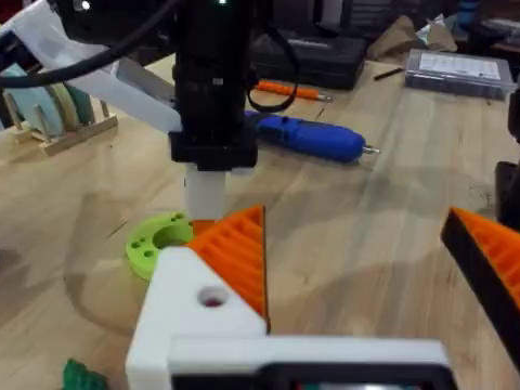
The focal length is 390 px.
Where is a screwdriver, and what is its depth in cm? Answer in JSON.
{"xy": [327, 141], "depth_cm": 53.7}
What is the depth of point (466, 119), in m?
0.678
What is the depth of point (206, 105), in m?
0.286
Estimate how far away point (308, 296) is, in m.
0.362
